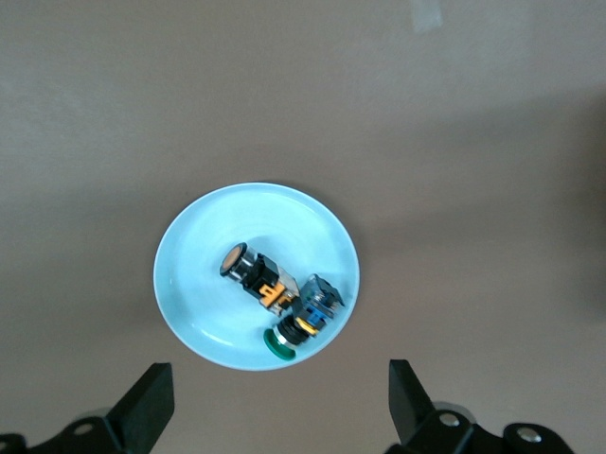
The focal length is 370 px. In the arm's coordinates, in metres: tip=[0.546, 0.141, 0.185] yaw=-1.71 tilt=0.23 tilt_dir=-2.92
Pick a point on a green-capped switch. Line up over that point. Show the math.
Green-capped switch: pixel (301, 326)
Where the gripper would land: (278, 239)
Offset right in the picture ≈ 0.018 m
Offset up in the picture ≈ -0.070 m
Picture right, in the arm's axes = (cos(yaw), sin(yaw)) = (cos(-1.71), sin(-1.71)) = (-0.139, -0.990)
Picture up, in the arm's axes = (-sin(yaw), cos(yaw)) = (0.990, -0.139)
Move = offset right × picture right + offset up × picture up = 0.018 × (-0.139, -0.990) + (-0.070) × (0.990, -0.139) = (-0.072, -0.008) m
New position = tip + move = (0.546, 0.141) + (-0.072, -0.008) = (0.474, 0.133) m
Length of the move = √((-0.072)² + (-0.008)²) = 0.072 m
Lined up to begin with (within 0.02 m)? 0.072 ≥ 0.02, so no
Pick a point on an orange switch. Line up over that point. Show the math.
Orange switch: pixel (248, 270)
Where the gripper would land: (278, 239)
Offset right in the picture ≈ -0.025 m
Offset up in the picture ≈ -0.014 m
Picture right, in the arm's axes = (cos(yaw), sin(yaw)) = (cos(-1.71), sin(-1.71)) = (-0.139, -0.990)
Picture up, in the arm's axes = (-sin(yaw), cos(yaw)) = (0.990, -0.139)
Move = offset right × picture right + offset up × picture up = -0.025 × (-0.139, -0.990) + (-0.014) × (0.990, -0.139) = (-0.010, 0.027) m
New position = tip + move = (0.546, 0.141) + (-0.010, 0.027) = (0.536, 0.168) m
Length of the move = √((-0.010)² + 0.027²) = 0.029 m
Lined up to begin with (within 0.02 m)? 0.029 ≥ 0.02, so no
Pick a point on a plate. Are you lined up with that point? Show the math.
Plate: pixel (194, 284)
Where the gripper would land: (278, 239)
Offset right in the picture ≈ -0.081 m
Offset up in the picture ≈ -0.042 m
Picture right, in the arm's axes = (cos(yaw), sin(yaw)) = (cos(-1.71), sin(-1.71)) = (-0.139, -0.990)
Picture up, in the arm's axes = (-sin(yaw), cos(yaw)) = (0.990, -0.139)
Move = offset right × picture right + offset up × picture up = -0.081 × (-0.139, -0.990) + (-0.042) × (0.990, -0.139) = (-0.030, 0.086) m
New position = tip + move = (0.546, 0.141) + (-0.030, 0.086) = (0.516, 0.227) m
Length of the move = √((-0.030)² + 0.086²) = 0.091 m
Lined up (within 0.02 m)? 0.091 ≥ 0.02, so no
